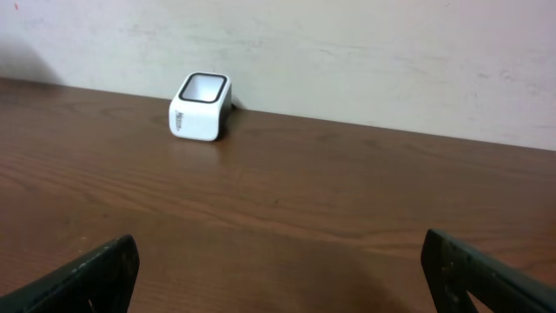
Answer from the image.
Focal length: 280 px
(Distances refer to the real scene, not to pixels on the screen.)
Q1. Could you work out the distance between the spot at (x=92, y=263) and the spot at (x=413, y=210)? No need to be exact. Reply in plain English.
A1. ~365 mm

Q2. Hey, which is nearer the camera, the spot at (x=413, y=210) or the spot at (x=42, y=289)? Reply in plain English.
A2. It's the spot at (x=42, y=289).

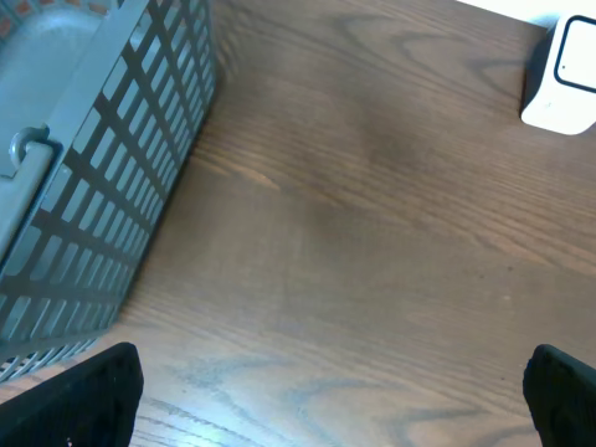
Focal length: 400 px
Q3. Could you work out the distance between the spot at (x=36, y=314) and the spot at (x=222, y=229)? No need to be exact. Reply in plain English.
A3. ~232 mm

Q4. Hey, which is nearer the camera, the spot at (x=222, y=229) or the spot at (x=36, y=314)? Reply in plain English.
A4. It's the spot at (x=36, y=314).

